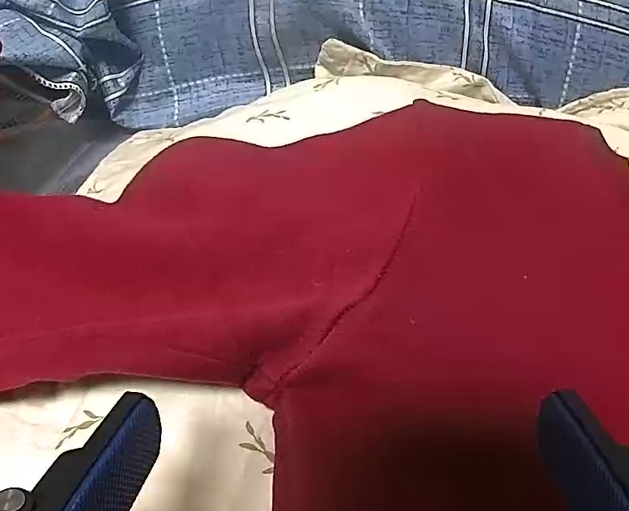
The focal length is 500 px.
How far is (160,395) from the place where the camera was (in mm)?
167

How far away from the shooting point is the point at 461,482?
133 millimetres

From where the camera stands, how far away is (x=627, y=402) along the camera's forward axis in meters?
0.141

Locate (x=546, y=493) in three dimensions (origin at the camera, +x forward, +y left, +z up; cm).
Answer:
(12.6, -6.8, -7.2)

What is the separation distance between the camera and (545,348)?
16.1 centimetres

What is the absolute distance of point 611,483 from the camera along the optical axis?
7.2 centimetres

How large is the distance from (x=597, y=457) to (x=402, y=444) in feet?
0.238

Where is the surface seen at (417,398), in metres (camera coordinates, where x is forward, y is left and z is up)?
(0.154, -0.033, -0.046)

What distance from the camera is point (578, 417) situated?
0.092m

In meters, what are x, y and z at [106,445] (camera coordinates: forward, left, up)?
(0.089, 0.042, -0.038)

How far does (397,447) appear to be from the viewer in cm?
14.4

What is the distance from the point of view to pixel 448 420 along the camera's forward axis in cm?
14.8

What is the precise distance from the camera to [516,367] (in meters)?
0.157

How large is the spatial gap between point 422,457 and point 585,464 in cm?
6.4
